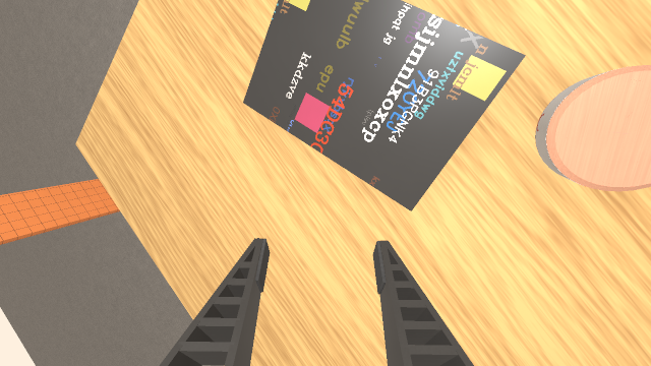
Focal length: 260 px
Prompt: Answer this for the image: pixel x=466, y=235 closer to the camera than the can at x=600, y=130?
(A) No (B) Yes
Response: A

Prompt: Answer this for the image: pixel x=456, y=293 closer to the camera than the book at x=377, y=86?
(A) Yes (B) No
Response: B

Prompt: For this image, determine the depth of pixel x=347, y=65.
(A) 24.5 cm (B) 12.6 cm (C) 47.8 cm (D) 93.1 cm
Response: A

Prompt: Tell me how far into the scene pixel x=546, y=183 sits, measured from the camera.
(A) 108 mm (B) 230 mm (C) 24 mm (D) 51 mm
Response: B

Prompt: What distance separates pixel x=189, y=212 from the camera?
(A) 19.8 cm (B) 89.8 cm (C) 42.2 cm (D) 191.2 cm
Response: C

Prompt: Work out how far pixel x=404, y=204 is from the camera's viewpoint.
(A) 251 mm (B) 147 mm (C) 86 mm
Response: A

